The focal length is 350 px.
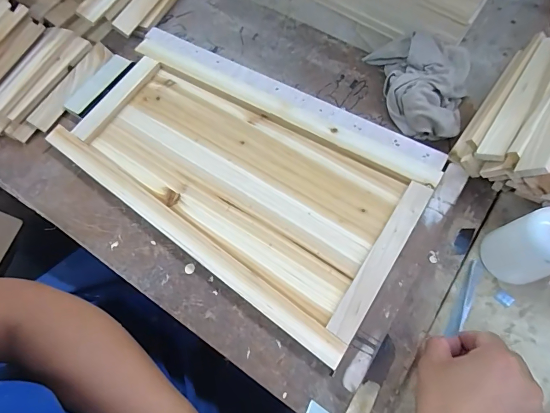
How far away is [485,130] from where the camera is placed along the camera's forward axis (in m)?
0.417

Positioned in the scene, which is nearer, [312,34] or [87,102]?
[87,102]

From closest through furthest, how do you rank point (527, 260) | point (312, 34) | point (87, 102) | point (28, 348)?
point (28, 348)
point (527, 260)
point (87, 102)
point (312, 34)

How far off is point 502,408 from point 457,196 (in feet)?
0.744

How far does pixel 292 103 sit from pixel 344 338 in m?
0.297

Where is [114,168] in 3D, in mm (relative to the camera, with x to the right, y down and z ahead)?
(-205, -48, 440)

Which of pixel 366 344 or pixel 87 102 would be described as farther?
pixel 87 102

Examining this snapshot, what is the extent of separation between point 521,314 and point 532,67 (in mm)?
293

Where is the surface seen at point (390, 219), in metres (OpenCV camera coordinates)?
(0.132, 0.015, 0.414)

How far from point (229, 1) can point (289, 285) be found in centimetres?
47.2

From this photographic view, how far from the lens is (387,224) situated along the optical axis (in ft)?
1.349

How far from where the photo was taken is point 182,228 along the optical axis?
1.340 feet

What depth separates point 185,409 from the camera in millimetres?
324

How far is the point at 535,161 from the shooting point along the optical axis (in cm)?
35.3

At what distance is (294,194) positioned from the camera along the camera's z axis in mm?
432

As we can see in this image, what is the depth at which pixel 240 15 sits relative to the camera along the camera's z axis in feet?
1.867

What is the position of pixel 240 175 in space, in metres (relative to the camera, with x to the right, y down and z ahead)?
(-0.045, -0.038, 0.443)

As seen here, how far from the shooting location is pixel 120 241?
1.380ft

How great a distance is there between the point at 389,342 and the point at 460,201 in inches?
7.41

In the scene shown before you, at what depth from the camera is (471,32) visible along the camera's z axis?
0.545 meters

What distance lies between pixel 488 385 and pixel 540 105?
0.979 feet

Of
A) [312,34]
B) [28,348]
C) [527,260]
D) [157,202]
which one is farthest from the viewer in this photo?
[312,34]

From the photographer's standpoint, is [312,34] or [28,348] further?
[312,34]
